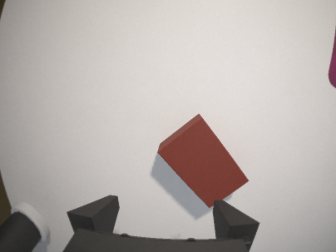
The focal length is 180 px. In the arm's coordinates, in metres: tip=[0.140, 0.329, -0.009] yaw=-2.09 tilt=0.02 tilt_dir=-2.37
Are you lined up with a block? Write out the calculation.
Block: at (202, 161)
Spot straight below the gripper: (168, 165)
Gap right in the picture: about 0.034 m
Gap up in the picture: about 0.018 m
Picture right, in the arm's axes = (cos(yaw), sin(yaw)) = (cos(-2.09), sin(-2.09)) = (-0.496, -0.868)
Picture up, in the arm's axes = (-sin(yaw), cos(yaw)) = (0.868, -0.496)
Move = gap right * picture right + gap up * picture up = 0.034 * (-0.496, -0.868) + 0.018 * (0.868, -0.496) = (-0.001, -0.038) m
New position = tip + move = (0.140, 0.329) + (-0.001, -0.038) = (0.139, 0.291) m
Distance to move = sqrt((-0.001)^2 + (-0.038)^2) = 0.038 m
Lined up (within 0.02 m)? 0.038 >= 0.02, so no
